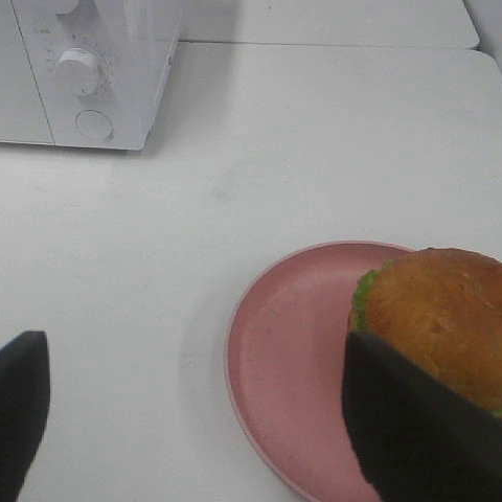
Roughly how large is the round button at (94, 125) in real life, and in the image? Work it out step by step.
Real size ≈ 3.5 cm
Edge pixels: (77, 125), (112, 125)
Size in the image = 112 − 77 = 35 px
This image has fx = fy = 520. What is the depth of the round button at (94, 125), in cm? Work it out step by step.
Distance from the camera = focal length × real size / size in the image = 520 × 3.5 / 35 = 52.0 cm
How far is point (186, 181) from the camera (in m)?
0.518
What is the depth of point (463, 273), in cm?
28.1
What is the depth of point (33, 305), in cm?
42.2
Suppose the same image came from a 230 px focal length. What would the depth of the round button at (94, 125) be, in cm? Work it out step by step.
Distance from the camera = focal length × real size / size in the image = 230 × 3.5 / 35 = 23.0 cm
